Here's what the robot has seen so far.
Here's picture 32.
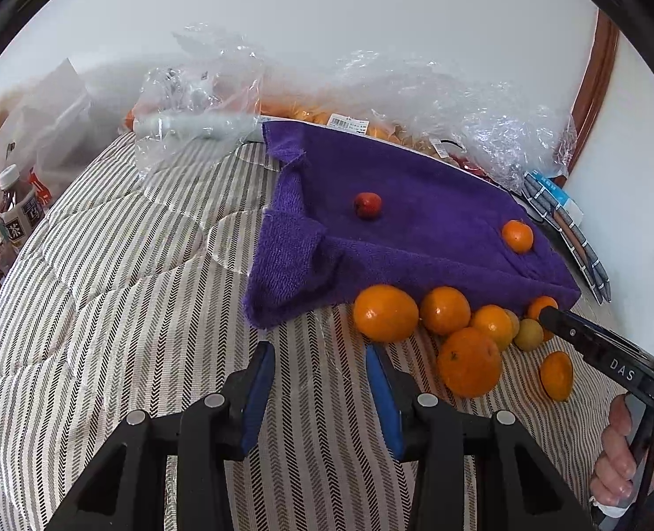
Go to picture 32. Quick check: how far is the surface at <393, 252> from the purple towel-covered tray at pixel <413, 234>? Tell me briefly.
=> Best guess: 91 millimetres.
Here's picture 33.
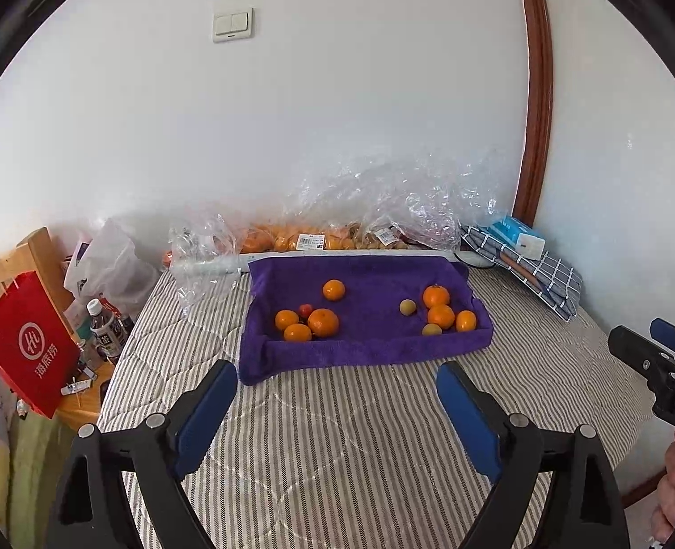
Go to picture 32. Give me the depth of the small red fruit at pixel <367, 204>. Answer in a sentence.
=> It's about 213 millimetres away.
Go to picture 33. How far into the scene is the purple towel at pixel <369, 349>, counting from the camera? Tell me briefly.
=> 323 millimetres, roughly.
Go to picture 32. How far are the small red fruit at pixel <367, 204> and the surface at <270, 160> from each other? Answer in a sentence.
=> My estimate is 128 millimetres.
